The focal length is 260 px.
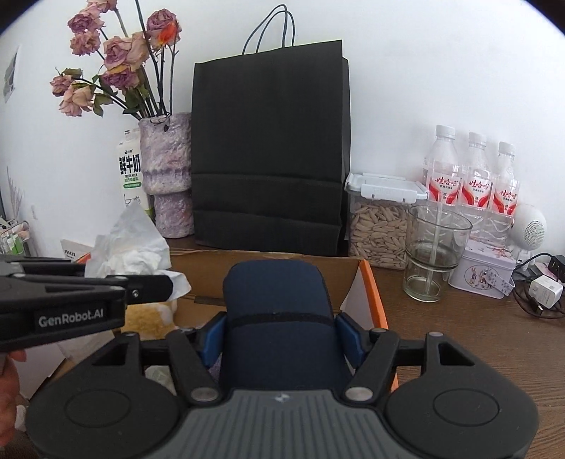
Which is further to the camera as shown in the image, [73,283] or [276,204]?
[276,204]

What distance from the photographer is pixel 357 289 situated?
0.811 ft

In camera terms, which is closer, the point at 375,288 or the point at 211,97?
the point at 375,288

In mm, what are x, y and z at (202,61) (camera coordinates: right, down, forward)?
(-167, -403, 418)

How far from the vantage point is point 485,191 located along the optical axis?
0.323 meters

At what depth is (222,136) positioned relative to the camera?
37.5cm

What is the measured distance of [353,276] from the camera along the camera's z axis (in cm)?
26.7

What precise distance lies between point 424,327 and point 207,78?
0.473 metres

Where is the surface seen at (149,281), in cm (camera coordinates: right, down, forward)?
(-7.9, 1.5, 14.0)

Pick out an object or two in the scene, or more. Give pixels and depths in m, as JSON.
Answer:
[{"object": "dark navy pouch", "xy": [278, 311], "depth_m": 0.123}]

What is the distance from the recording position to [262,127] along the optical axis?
0.348 m

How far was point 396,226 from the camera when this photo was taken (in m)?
0.345

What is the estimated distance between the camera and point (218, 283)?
11.73 inches

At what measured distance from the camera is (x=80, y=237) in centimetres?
84.2

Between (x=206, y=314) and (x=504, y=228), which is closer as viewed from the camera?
(x=206, y=314)

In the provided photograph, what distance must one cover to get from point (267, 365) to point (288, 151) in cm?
31.2

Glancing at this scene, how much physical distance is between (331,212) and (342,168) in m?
0.065

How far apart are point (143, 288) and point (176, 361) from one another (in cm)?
8.4
